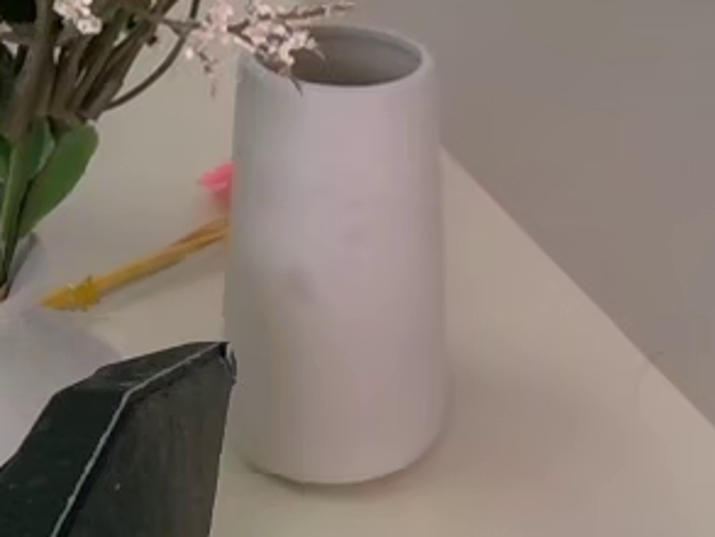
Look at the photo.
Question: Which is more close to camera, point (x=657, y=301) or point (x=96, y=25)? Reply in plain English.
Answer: Point (x=96, y=25).

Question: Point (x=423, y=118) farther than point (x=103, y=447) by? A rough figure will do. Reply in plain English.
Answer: Depth difference is 0.21 m.

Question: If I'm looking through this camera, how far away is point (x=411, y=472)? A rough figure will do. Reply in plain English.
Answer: It's about 0.34 m away.

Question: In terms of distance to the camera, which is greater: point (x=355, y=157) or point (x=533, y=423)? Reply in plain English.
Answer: Probably point (x=533, y=423).

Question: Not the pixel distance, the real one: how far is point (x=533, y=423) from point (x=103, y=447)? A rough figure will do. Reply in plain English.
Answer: Roughly 0.31 m in a straight line.

